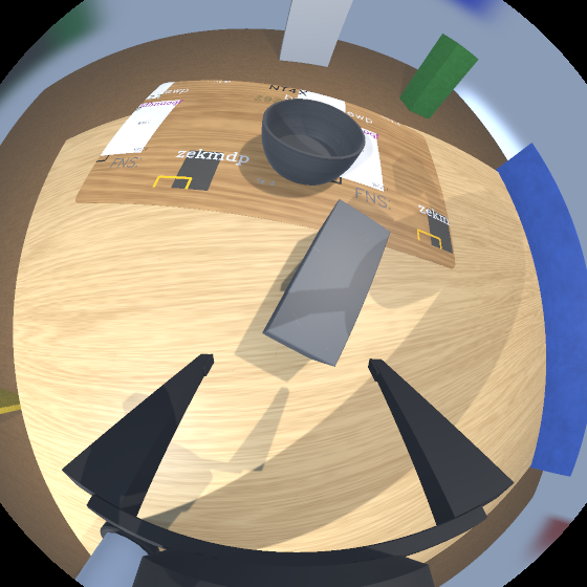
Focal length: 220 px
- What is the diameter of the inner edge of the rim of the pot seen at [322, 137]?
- 11.6 centimeters
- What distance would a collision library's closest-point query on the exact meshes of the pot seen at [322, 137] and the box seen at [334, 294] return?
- 5.3 centimeters
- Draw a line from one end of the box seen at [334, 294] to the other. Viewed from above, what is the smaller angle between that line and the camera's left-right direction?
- 62°
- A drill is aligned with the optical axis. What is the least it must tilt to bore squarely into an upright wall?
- 74°
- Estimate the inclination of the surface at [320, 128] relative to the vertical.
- 15°
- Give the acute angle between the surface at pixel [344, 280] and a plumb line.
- 90°
